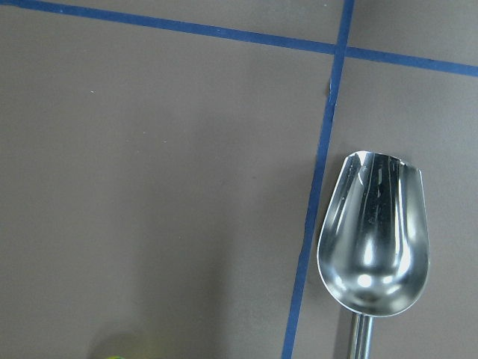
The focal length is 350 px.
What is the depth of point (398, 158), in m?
0.323
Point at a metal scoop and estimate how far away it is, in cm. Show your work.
Location: (372, 252)
Edge pixels: (368, 151), (375, 316)
Size in the image = √((375 − 368)² + (316 − 151)²) = 165 px
Actual size ≈ 14.9 cm
Depth = focal length × actual size / size in the image = 350 × 14.9 / 165 = 31.6 cm
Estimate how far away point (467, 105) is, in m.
0.333
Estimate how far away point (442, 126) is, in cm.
33.5
